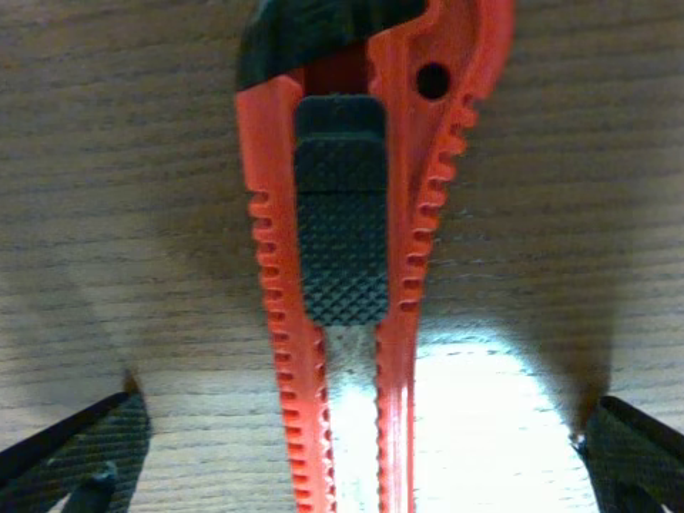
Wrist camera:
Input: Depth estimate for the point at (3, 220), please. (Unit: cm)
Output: 8.4 centimetres
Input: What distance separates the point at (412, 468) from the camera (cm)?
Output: 9.4 centimetres
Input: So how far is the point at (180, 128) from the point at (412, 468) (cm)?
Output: 7.8 centimetres
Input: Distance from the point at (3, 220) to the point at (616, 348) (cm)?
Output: 11.7 centimetres
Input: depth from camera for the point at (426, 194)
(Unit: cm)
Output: 6.8 centimetres
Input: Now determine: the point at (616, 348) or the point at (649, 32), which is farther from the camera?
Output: the point at (616, 348)
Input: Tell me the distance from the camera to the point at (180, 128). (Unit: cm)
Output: 7.6 centimetres
